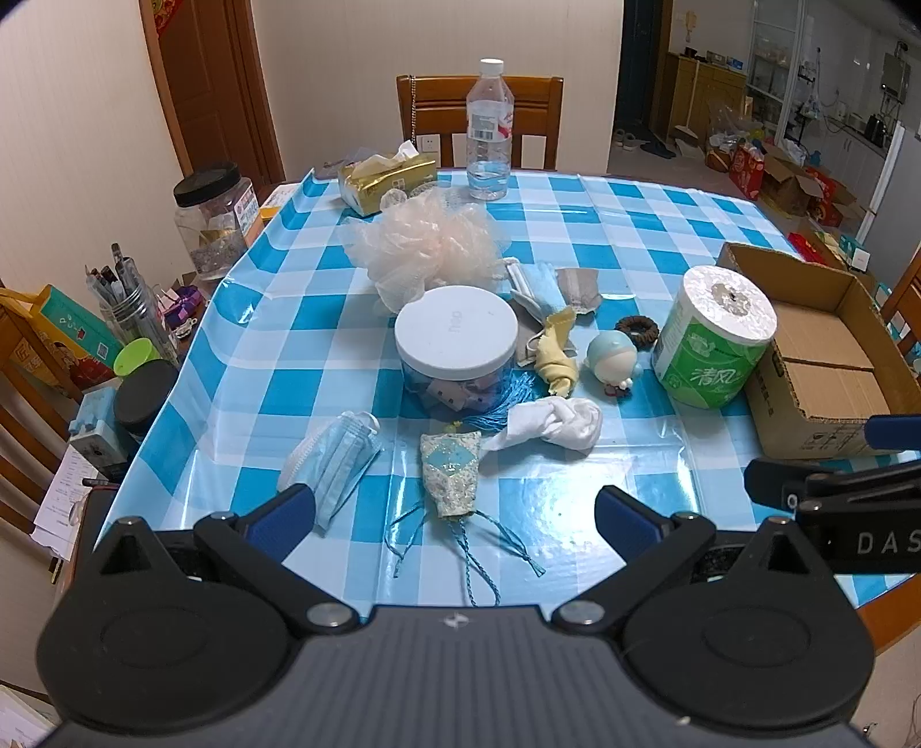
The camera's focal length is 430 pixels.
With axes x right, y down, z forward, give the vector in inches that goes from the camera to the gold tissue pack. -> -5.4, -11.8, 22.6
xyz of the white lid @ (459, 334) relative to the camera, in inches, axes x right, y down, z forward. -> 0.1, -1.6, 13.1
